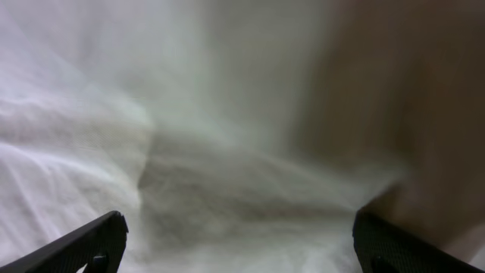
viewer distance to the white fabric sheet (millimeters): 100
